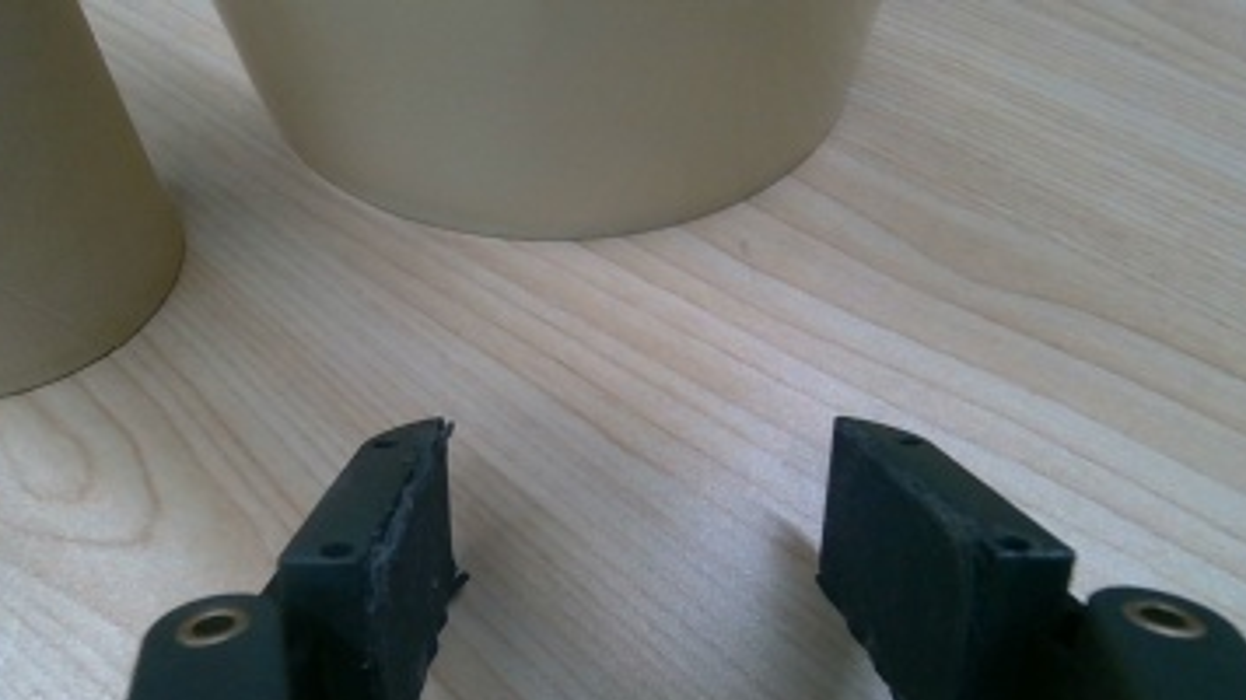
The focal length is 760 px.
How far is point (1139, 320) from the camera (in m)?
0.134
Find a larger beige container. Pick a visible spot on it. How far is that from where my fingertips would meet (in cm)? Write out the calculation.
Where the fingertips would meet: at (636, 463), depth ≈ 11.2 cm
Larger beige container: at (512, 117), depth ≈ 12.1 cm
Forward = object depth - fingertip depth = 12.1 - 11.2 = 0.9 cm
Right of the fingertips ≈ -1.9 cm
Down from the fingertips ≈ -5.5 cm
Distance = √(forward² + right² + down²) = √(0.9² + (-1.9)² + (-5.5)²) = 5.9 cm
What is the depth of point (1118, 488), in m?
0.116
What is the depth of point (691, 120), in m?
0.127
